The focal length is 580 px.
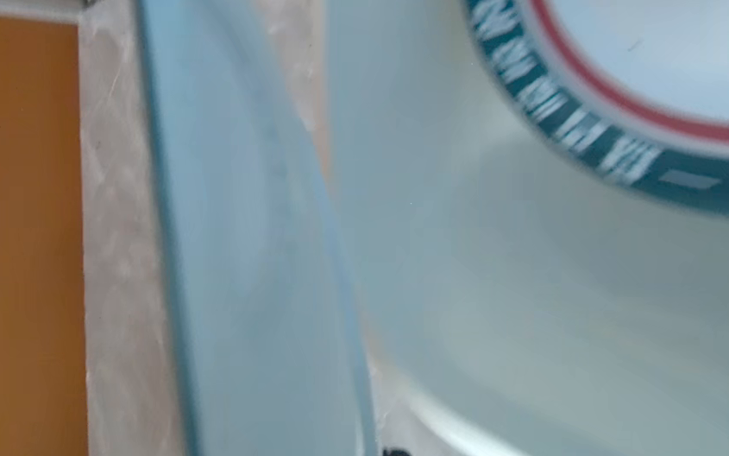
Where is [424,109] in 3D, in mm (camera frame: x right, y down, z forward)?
(25, -48, 240)

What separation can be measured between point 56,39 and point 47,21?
23 millimetres

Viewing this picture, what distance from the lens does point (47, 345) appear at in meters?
0.724

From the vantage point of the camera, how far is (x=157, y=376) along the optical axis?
0.566 meters

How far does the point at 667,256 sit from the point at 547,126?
0.211 feet

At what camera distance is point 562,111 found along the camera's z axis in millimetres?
197

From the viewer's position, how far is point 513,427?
17.6 centimetres

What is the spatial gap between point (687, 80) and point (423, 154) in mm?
99

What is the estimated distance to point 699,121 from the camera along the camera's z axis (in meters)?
0.176

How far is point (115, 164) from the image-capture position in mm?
616

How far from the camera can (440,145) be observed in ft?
0.811

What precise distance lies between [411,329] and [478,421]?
38mm

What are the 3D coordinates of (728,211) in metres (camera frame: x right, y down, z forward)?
(0.101, -0.005, 0.165)

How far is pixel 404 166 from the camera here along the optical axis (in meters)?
0.233

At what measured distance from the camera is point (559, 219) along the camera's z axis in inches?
9.47

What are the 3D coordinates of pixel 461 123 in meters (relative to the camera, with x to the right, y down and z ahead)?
(0.042, -0.044, 0.254)

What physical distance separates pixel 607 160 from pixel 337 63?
0.099m
